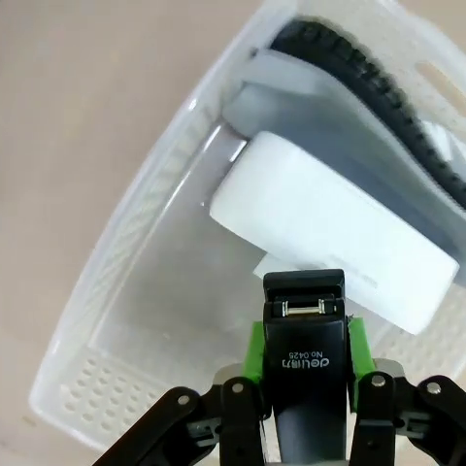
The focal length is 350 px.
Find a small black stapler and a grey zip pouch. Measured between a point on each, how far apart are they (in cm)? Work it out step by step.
Small black stapler: pixel (303, 360), depth ≈ 11.4 cm
Grey zip pouch: pixel (398, 185), depth ≈ 15.7 cm
Gap across the image ≈ 8.1 cm
Depth gap = 15.7 - 11.4 = 4.3 cm
Straight-line distance = √(gap across the image² + depth gap²) = √(8.1² + 4.3²) = 9.2 cm
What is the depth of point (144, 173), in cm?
14.0
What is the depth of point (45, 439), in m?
0.22
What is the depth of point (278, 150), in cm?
15.3
